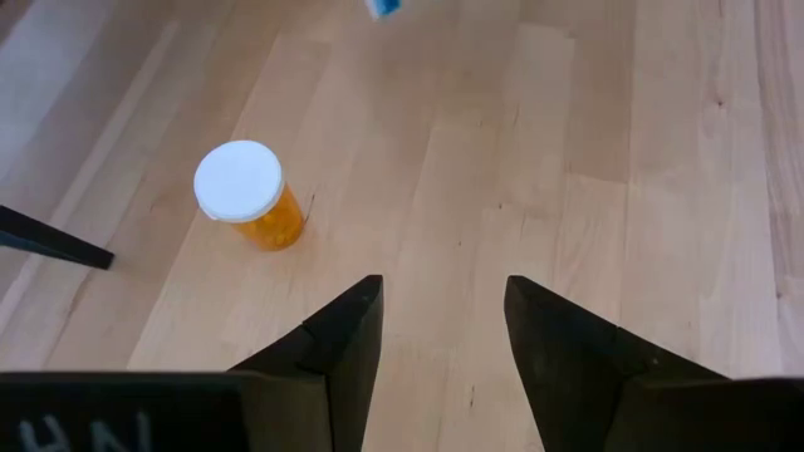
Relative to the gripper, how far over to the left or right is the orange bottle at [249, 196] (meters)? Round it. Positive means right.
-0.09
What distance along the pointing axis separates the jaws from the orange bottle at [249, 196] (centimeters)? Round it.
10
